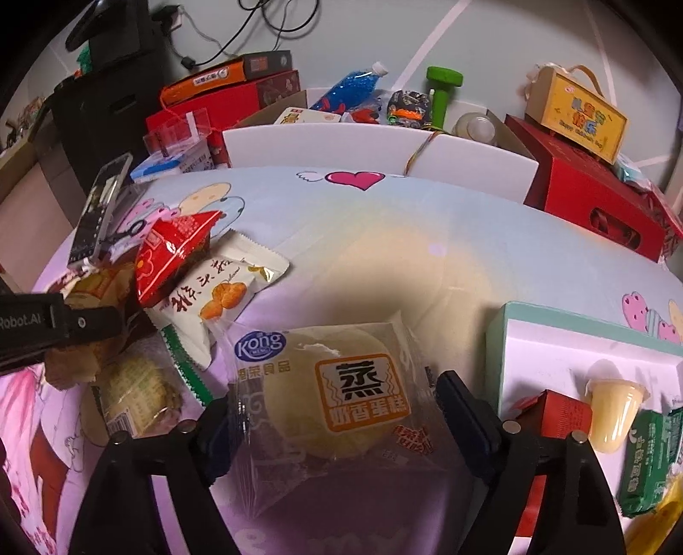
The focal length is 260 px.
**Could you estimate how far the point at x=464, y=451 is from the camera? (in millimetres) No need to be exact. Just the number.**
73

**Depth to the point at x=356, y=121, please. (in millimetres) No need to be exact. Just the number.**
377

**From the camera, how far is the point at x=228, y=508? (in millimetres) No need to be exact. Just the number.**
88

